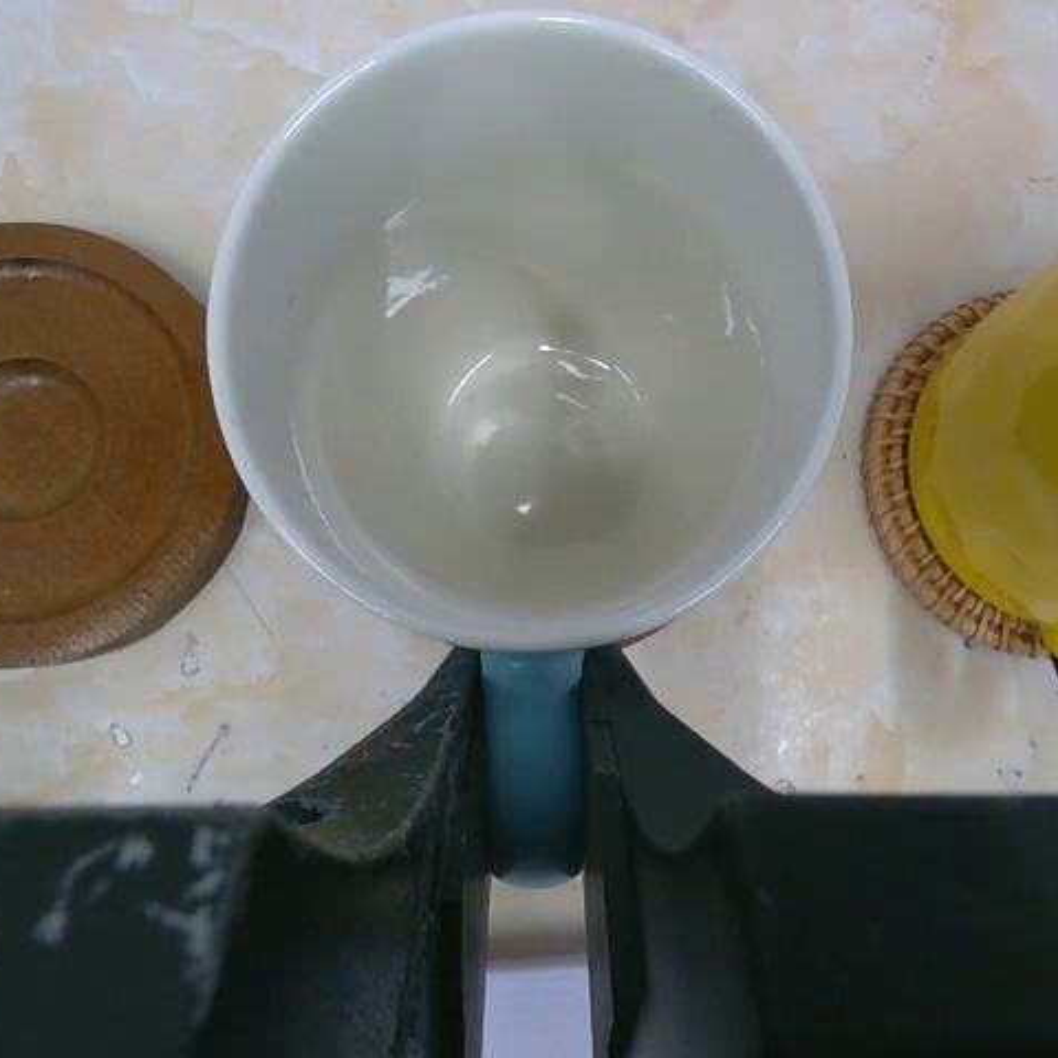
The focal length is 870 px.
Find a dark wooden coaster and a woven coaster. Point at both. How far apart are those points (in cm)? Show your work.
Dark wooden coaster: pixel (54, 501), depth ≈ 20.7 cm
Woven coaster: pixel (931, 583), depth ≈ 21.6 cm
Offset across the image ≈ 21.6 cm
Depth offset = 21.6 − 20.7 = 0.9 cm
Straight-line distance = √(offset across the image² + depth offset²) = √(21.6² + 0.9²) = 21.6 cm
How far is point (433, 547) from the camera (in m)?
0.14
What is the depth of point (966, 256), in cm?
23.1
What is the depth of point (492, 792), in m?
0.11
